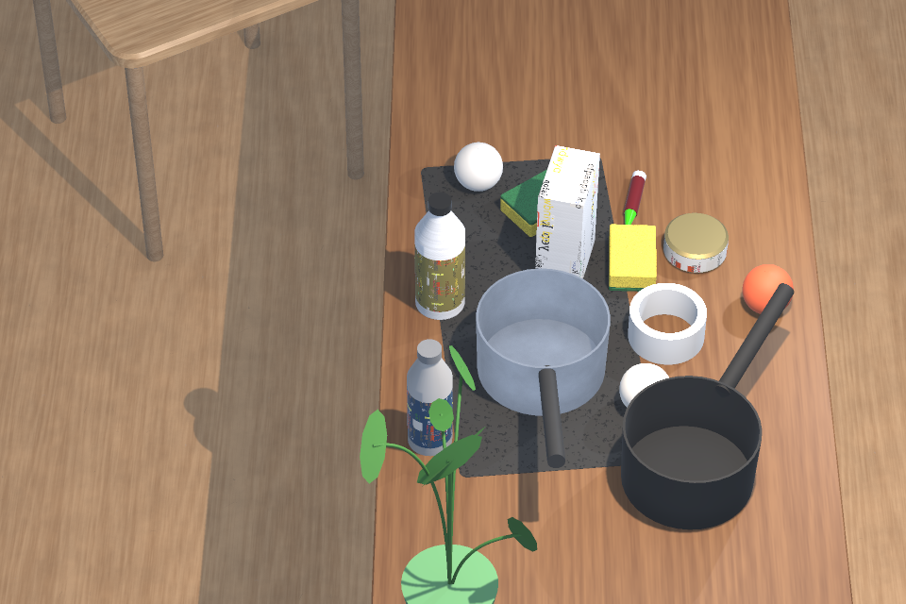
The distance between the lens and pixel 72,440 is 4.25 m.
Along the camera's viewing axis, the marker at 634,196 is 3.70 m out.
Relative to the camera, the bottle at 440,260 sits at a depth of 3.49 m.
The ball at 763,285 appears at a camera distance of 3.53 m.
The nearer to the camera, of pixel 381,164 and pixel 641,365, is pixel 641,365.
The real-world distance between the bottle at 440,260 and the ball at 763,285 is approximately 0.42 m.
